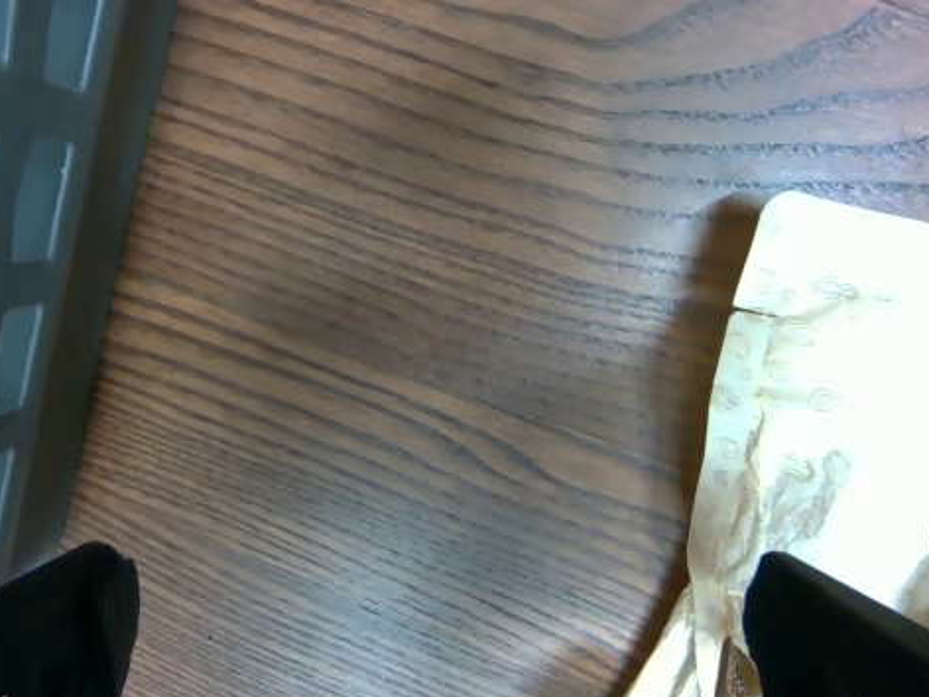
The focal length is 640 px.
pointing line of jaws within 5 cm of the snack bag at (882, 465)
no

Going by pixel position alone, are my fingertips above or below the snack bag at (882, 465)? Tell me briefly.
The fingertips appear below the snack bag at (882, 465) in the picture.

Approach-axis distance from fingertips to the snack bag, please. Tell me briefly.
Still 2.9 cm.

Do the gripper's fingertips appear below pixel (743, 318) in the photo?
Yes.

